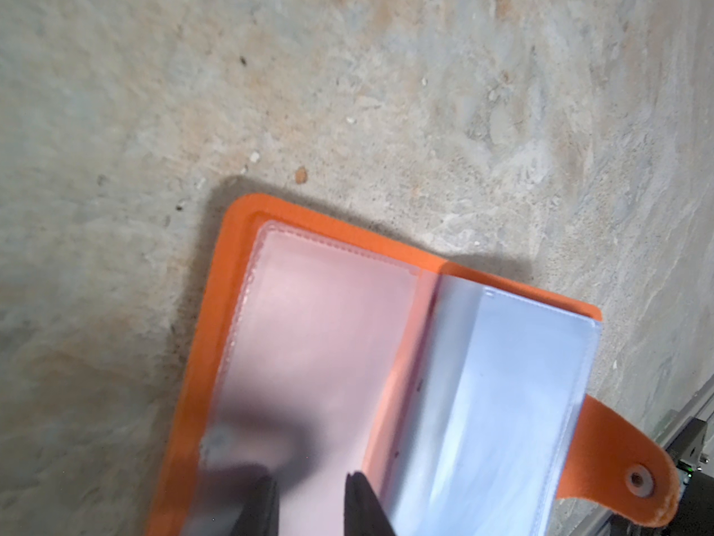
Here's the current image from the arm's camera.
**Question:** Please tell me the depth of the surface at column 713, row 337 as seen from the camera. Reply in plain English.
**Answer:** I'd estimate 43.5 centimetres.

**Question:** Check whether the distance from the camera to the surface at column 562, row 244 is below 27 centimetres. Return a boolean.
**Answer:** True

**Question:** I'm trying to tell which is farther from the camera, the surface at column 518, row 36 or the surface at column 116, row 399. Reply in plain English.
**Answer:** The surface at column 518, row 36 is the more distant one.

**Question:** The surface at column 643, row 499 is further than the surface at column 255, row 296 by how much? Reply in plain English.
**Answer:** I'd say 6.4 centimetres.

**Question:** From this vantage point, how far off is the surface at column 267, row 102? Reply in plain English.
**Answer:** 8.0 centimetres from the camera.

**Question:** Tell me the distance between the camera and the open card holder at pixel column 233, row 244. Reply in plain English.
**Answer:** I'd say 7.5 centimetres.

